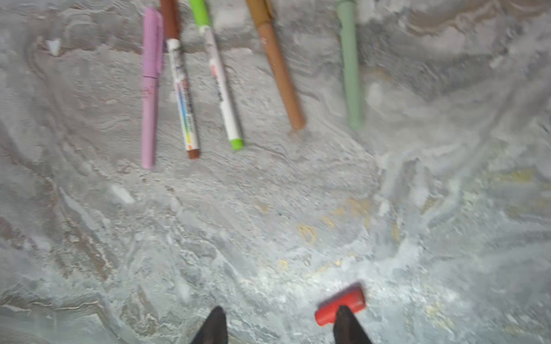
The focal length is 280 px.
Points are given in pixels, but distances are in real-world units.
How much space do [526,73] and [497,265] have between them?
11.3 centimetres

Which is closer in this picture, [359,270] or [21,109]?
[359,270]

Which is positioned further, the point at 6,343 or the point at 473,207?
the point at 6,343

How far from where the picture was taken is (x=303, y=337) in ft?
0.779

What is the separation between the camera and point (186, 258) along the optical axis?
275mm

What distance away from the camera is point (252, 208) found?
24.3cm

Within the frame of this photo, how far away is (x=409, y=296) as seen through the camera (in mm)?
204

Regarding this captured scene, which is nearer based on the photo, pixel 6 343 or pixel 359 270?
pixel 359 270

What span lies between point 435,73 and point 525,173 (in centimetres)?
7.8

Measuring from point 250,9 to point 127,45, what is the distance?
0.467ft

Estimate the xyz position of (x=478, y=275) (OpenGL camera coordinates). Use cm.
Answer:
(13.3, -6.3, -18.7)

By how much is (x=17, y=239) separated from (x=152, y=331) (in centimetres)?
23.4

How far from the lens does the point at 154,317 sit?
296 mm

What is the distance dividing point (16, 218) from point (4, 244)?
4.7cm

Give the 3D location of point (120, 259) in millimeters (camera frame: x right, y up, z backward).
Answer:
(-167, -87, -308)

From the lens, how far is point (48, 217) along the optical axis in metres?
0.347

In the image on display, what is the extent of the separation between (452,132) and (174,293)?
274 millimetres

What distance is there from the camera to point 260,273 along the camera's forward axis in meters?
0.247

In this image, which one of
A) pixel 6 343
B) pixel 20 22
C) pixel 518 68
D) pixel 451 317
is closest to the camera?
pixel 518 68

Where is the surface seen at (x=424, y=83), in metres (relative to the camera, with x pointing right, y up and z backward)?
(0.100, 0.055, -0.187)

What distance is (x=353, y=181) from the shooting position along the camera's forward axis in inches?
8.28

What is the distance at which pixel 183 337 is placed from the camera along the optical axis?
285 millimetres

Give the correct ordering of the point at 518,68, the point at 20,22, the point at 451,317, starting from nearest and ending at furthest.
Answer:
the point at 518,68 → the point at 451,317 → the point at 20,22
